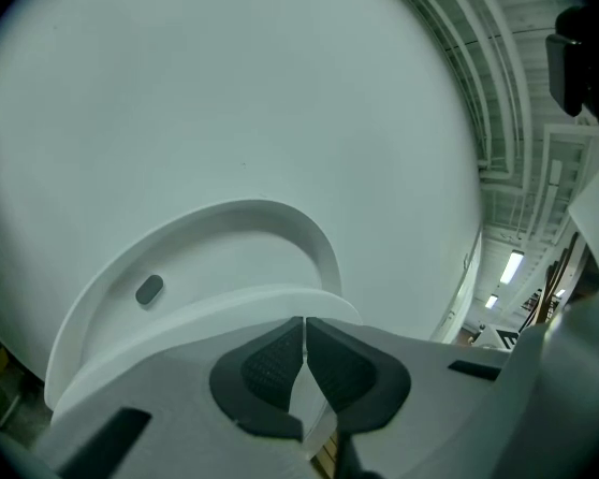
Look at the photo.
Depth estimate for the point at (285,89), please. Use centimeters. 20.7cm
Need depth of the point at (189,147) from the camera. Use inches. 6.6in
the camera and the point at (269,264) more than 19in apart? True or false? false
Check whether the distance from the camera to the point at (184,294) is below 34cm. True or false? true
